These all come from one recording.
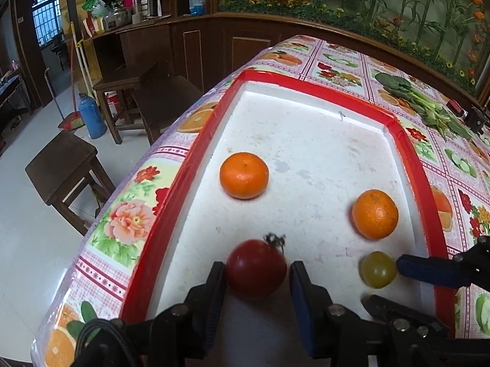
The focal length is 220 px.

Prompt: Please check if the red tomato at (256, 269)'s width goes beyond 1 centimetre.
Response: Yes.

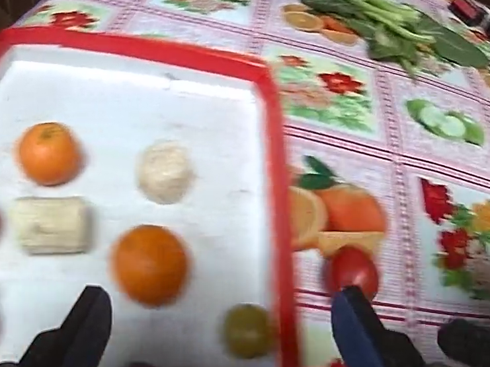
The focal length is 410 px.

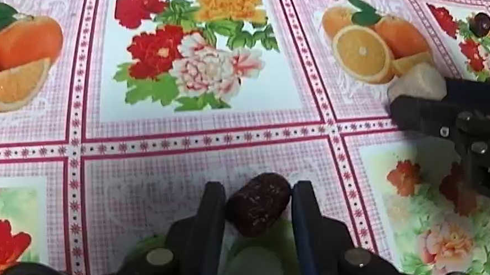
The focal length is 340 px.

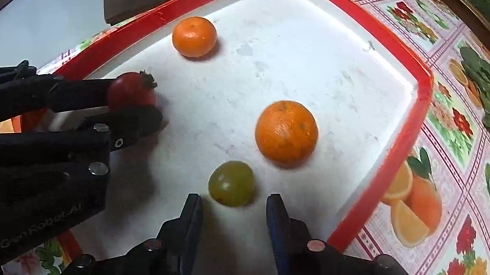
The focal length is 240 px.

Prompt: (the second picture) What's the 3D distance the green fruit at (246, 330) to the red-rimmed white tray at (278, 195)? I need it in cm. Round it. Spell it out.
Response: Eight centimetres.

